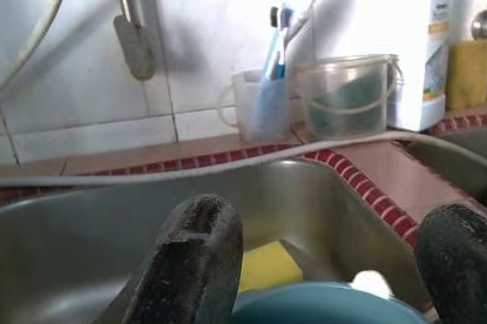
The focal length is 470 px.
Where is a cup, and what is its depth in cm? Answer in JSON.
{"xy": [261, 101], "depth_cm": 55.1}
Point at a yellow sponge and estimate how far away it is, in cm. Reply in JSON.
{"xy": [268, 268], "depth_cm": 56.1}
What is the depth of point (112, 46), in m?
0.537
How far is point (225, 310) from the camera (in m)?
0.084
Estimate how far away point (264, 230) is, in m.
0.589
